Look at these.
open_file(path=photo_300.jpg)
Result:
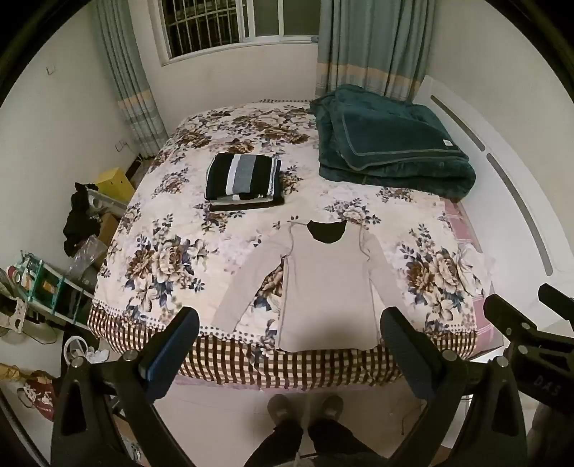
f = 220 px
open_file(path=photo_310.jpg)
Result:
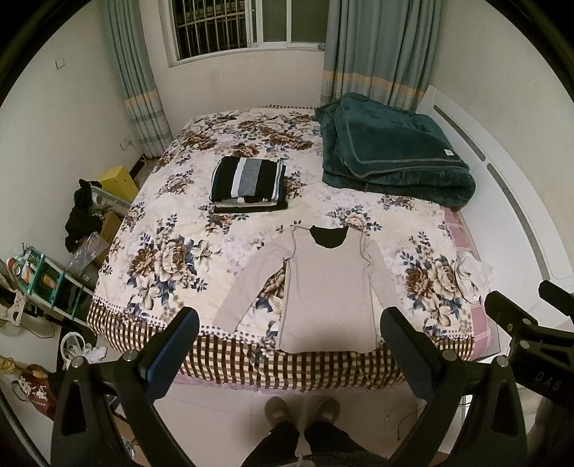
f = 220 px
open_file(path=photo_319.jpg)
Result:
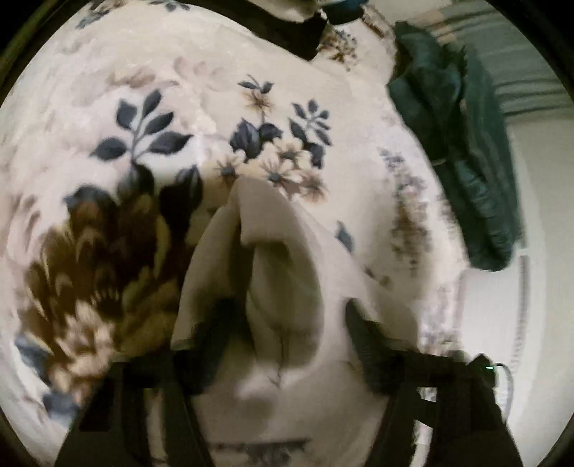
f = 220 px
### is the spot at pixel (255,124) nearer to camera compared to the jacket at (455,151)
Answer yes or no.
Yes

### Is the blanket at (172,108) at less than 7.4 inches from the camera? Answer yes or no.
Yes

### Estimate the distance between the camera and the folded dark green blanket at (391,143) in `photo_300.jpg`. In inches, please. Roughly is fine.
I'd say 33 inches.

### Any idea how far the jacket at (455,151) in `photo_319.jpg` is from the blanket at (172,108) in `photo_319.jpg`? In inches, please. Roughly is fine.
I get 21 inches.

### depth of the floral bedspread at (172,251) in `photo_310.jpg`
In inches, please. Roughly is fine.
Roughly 33 inches from the viewpoint.

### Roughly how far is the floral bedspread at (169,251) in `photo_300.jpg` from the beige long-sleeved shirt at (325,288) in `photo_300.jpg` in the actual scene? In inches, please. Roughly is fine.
Roughly 25 inches.

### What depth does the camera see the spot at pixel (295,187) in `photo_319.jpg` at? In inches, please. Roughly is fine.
Approximately 7 inches.

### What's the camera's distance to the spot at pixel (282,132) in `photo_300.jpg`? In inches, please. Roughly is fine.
48 inches or so.

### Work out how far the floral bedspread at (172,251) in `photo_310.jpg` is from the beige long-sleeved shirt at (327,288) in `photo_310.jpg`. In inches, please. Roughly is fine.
Best guess: 25 inches.

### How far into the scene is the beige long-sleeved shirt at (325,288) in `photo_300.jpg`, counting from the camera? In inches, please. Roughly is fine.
Approximately 29 inches.

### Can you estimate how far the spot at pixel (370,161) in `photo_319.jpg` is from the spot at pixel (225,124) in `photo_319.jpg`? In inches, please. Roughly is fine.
8 inches or so.

